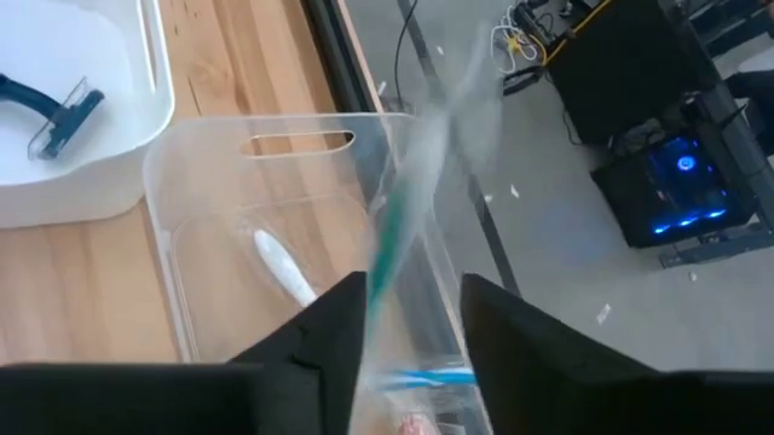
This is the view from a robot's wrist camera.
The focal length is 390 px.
From the fingertips, how far forward (along the gripper axis) is the blue razor at (68, 114) (centimeters)? Round it. Leave out the unit.
Answer: 9
What is the two-direction offset between the gripper axis and the blue razor at (68, 114) (centimeters)? Round it. Leave out the unit. Count left and down as positive.
Answer: [15, -4]
Before grasping the toothbrush at (275, 255), does the gripper need to go left?
Answer: Yes
